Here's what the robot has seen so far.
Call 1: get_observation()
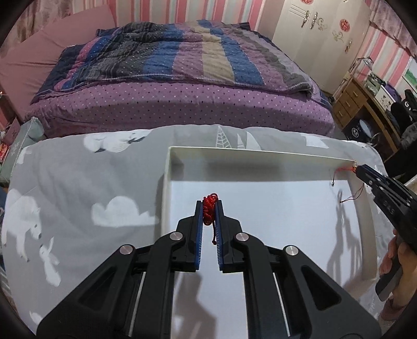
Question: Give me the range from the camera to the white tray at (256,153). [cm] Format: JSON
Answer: {"value_cm": 17.7}

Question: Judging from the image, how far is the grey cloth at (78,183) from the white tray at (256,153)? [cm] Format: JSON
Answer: {"value_cm": 22.1}

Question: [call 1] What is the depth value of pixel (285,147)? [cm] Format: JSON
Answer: {"value_cm": 23.3}

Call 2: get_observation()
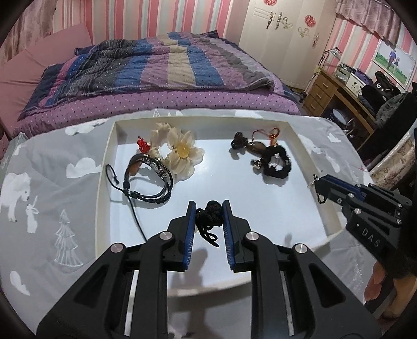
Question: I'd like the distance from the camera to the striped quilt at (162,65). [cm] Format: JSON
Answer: {"value_cm": 91.0}

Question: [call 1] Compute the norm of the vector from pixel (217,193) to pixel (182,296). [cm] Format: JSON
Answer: {"value_cm": 12.0}

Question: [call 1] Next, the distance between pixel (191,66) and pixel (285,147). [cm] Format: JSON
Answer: {"value_cm": 72.6}

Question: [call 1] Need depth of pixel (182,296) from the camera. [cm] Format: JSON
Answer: {"value_cm": 11.9}

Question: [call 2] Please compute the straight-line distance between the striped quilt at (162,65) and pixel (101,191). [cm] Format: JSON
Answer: {"value_cm": 105.5}

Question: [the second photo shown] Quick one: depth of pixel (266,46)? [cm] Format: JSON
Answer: {"value_cm": 170.4}

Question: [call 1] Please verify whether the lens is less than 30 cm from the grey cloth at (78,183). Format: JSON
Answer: {"value": true}

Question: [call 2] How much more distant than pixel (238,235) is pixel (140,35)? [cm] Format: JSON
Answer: {"value_cm": 159.1}

